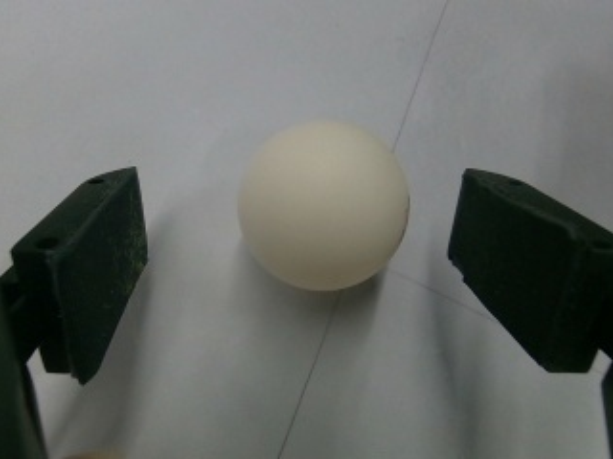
Estimate the camera's range to the ball at (322,203). Measure in cm. Round it.

8

Guess how far the spot at pixel (200,159) is from the lens. Measure in cm. Round it.

12

whats closer to the camera the spot at pixel (596,37) or the spot at pixel (204,308)

spot at pixel (204,308)

What distance separates the spot at pixel (244,184) from the camera? Measure in cm. Round it.

9

